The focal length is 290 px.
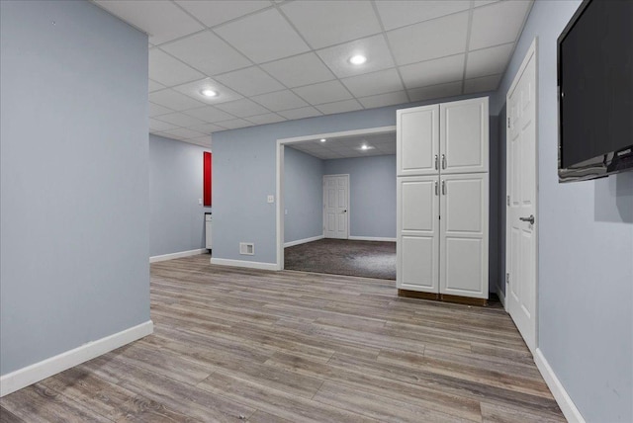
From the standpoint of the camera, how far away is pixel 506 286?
2.83 meters

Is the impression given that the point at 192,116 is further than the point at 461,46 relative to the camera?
Yes

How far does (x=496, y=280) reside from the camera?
3.46 meters

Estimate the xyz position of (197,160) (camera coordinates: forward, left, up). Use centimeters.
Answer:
(659, 275, 117)

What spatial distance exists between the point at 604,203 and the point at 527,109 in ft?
4.14

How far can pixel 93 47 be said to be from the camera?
2018mm

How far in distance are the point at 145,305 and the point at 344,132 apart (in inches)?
133

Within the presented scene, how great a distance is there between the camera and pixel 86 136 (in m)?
1.98

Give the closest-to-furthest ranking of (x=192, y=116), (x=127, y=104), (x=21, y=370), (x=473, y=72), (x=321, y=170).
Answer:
(x=21, y=370) → (x=127, y=104) → (x=473, y=72) → (x=192, y=116) → (x=321, y=170)

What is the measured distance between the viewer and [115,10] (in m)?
2.08

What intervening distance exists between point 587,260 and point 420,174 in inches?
83.5

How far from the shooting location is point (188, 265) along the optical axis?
5.27 meters

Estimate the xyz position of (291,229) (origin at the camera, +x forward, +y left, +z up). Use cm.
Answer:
(771, 68, -49)

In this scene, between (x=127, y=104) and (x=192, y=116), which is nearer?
(x=127, y=104)

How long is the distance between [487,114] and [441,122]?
436mm

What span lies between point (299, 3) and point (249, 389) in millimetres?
2548

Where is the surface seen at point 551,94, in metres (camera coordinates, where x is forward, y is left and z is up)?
(1.64, -1.34, 0.67)

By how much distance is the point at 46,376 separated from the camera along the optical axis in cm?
175

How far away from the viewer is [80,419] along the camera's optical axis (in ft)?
4.64

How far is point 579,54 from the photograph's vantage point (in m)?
1.07

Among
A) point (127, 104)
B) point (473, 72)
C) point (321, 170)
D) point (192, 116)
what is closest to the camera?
point (127, 104)

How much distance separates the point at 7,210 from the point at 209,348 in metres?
1.49

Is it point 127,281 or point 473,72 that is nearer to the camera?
point 127,281
